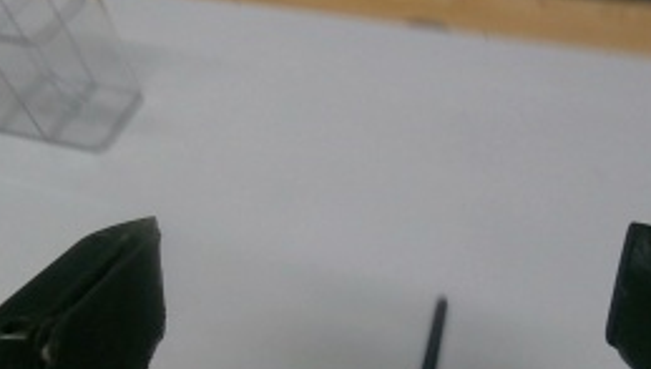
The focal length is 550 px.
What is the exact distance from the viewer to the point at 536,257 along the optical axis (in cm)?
28.6

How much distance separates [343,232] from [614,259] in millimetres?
144

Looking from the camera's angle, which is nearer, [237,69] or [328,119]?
[328,119]

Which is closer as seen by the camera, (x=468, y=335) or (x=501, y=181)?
(x=468, y=335)

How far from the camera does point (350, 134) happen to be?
13.93 inches

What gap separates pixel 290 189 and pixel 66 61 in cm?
14.6

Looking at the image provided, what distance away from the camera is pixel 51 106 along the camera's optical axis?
0.333 m

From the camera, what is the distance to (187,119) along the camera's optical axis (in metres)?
0.373

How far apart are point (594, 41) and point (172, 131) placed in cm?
32.2

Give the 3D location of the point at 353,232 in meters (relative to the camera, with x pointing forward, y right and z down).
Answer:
(0.305, 0.016, 0.027)

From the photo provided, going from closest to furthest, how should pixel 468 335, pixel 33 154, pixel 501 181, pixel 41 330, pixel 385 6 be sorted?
pixel 41 330 < pixel 468 335 < pixel 501 181 < pixel 33 154 < pixel 385 6

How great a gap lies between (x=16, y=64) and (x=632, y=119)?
0.368m

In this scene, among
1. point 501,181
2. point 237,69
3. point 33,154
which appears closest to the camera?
point 501,181

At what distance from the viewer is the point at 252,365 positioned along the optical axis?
26.0 centimetres

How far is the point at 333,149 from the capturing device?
13.63 inches

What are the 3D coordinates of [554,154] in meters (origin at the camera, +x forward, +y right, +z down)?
(0.330, 0.138, -0.018)

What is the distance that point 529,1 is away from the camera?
0.464 meters

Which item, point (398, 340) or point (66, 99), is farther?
point (66, 99)

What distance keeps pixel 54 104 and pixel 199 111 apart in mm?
90

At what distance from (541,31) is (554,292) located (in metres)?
0.246

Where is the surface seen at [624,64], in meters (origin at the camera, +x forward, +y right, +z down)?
(0.378, 0.206, -0.083)

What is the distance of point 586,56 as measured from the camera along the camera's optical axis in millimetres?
386

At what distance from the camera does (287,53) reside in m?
0.410
